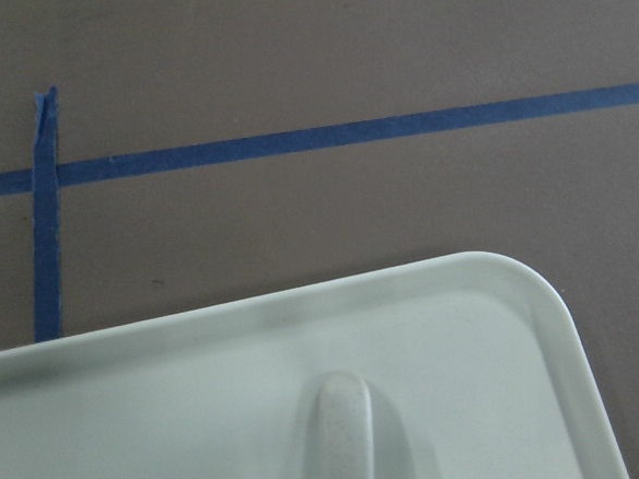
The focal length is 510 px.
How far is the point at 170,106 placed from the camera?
0.719 feet

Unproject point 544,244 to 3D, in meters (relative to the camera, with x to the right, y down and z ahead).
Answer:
(0.091, 0.002, 0.204)

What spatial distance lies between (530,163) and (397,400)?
0.373 feet

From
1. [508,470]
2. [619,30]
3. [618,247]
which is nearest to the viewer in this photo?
[508,470]

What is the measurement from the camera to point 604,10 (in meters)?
0.24

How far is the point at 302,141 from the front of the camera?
216 mm

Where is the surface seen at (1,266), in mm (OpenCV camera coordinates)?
(-122, 10, 197)

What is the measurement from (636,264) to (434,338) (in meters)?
0.09

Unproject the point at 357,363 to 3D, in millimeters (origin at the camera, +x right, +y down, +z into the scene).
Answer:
(14, 46, 187)

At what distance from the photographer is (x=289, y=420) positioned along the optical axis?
0.18 metres

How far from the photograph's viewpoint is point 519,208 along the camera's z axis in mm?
208

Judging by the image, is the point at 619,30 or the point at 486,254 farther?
the point at 619,30

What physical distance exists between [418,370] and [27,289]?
0.15 m

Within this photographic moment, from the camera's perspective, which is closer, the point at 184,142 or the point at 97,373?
the point at 97,373

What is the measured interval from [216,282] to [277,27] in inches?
4.74

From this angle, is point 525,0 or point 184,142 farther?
point 525,0

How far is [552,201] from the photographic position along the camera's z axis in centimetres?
21.0

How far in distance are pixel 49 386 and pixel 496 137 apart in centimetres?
20.0

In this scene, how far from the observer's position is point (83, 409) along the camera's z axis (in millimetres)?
181

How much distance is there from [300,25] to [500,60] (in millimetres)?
93

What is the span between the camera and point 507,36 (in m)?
0.23

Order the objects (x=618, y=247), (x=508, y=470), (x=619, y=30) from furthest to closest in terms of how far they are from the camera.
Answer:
(x=619, y=30) → (x=618, y=247) → (x=508, y=470)

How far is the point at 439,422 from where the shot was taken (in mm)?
182
